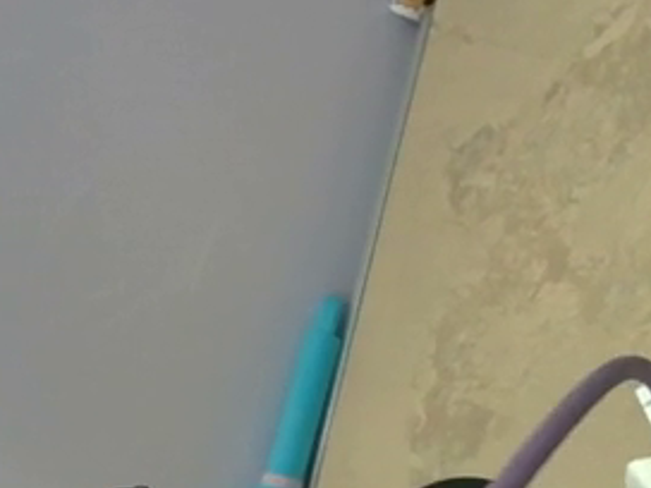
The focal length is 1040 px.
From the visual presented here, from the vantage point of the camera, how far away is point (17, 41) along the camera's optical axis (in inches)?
31.54

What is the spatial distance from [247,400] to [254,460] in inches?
2.08

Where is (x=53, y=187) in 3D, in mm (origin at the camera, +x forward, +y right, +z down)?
(810, -199, -39)

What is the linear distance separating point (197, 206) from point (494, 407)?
1.006ft

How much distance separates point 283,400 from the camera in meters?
0.914

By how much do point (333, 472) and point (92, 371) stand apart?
20.6 cm

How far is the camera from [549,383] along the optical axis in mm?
684

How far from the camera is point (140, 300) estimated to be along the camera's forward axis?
84.3 centimetres

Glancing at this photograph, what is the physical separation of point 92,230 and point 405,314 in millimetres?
249

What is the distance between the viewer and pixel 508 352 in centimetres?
72.5

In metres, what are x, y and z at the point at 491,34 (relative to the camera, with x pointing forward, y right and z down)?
(0.862, 0.137, -0.168)

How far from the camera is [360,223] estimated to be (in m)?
0.964

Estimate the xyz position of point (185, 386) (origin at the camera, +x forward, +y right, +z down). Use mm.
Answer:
(863, -113, 118)

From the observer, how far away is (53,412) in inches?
31.53

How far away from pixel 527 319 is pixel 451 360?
0.077 metres

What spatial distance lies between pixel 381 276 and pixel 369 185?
4.93 inches

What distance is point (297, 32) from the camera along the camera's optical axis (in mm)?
937

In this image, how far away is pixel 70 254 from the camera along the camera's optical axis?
815mm
